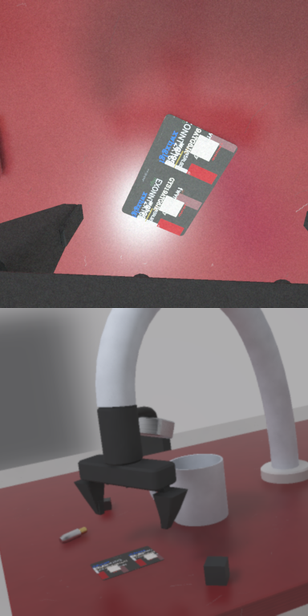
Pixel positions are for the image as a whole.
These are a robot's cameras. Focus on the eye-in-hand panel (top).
In camera coordinates, the card near (178, 175) has a depth of 6.5 inches.
Relative to the camera, the spot at (291, 115) sits at a depth of 5.6 inches.
The depth of the spot at (180, 137) is 6.1 inches.
The picture puts the spot at (88, 9) at a depth of 5.2 inches.
Out of the spot at (190, 1) and the spot at (84, 203), closest to the camera is the spot at (190, 1).
From the lens, the spot at (169, 87) is about 5.6 inches away.
